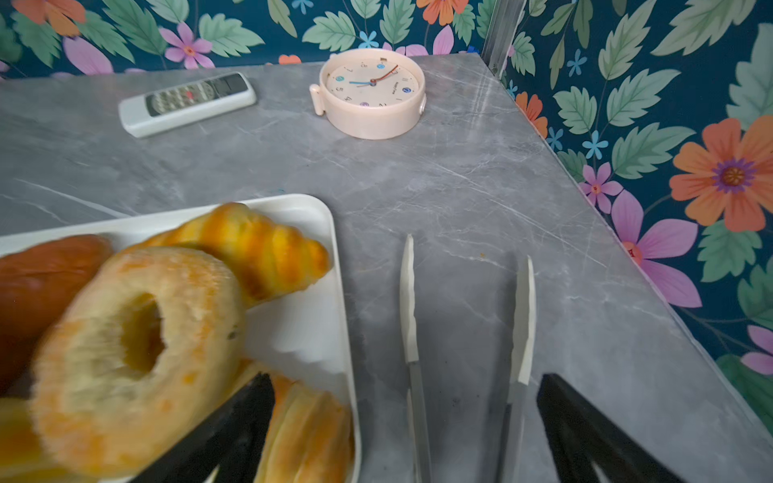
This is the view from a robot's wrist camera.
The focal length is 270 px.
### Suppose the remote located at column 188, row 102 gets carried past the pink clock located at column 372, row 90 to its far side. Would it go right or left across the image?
right

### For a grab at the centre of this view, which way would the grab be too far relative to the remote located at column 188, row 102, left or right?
right

